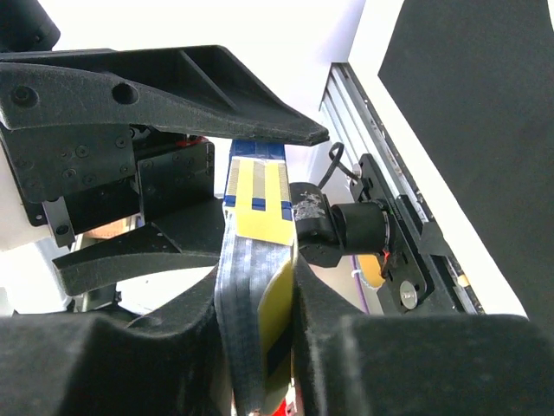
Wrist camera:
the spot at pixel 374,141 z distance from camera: 44 centimeters
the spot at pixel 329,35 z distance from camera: 51 centimeters
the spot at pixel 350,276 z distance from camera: 53 centimeters
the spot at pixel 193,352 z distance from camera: 7 centimeters
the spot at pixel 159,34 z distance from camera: 47 centimeters
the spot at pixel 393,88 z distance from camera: 39 centimeters
